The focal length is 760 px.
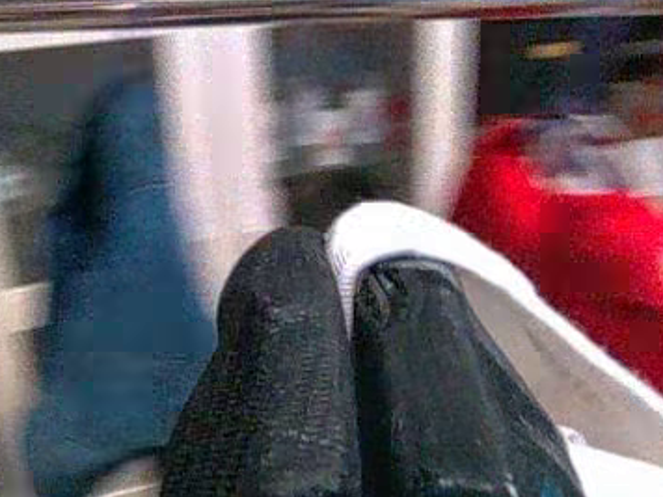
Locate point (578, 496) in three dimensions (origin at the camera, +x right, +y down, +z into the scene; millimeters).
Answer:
(20, 21, 65)

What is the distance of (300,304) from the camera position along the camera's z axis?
73mm

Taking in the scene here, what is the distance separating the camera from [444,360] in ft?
0.233

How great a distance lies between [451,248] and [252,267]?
30 mm

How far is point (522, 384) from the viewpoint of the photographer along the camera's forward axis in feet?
0.244

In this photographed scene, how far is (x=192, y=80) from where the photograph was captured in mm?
856

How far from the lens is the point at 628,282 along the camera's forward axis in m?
0.344

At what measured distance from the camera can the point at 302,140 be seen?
38.10 inches

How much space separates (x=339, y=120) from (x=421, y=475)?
93.2 centimetres

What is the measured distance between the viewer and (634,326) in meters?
0.343

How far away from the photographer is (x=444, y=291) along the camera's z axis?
8.1cm

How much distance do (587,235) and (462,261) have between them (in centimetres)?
29.3

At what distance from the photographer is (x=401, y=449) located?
64mm

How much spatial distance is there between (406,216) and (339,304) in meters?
0.023

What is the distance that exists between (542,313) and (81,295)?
0.357 metres

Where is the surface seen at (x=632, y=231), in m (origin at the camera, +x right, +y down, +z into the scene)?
(0.134, -0.008, 0.347)

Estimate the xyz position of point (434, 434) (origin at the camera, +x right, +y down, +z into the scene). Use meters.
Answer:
(0.008, 0.015, 0.064)
